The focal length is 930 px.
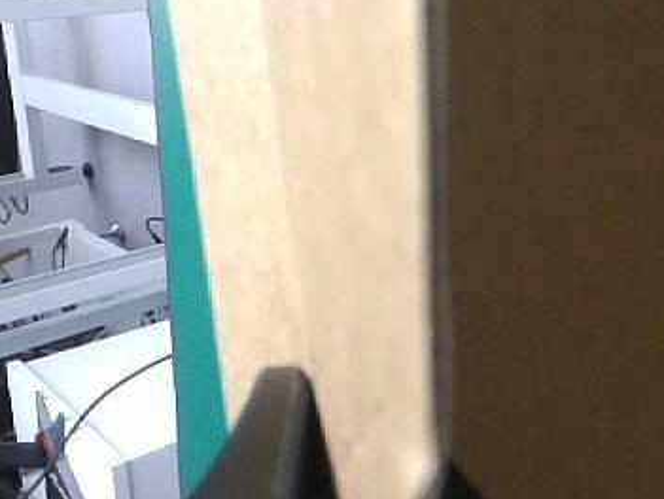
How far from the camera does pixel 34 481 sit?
1.831 meters

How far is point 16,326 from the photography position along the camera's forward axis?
7.104ft

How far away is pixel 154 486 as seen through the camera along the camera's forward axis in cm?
142.0

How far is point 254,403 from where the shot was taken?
0.104 meters

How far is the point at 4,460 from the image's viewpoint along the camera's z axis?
168.4 centimetres

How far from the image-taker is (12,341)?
214.9 cm

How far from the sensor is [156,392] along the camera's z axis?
1.612 metres
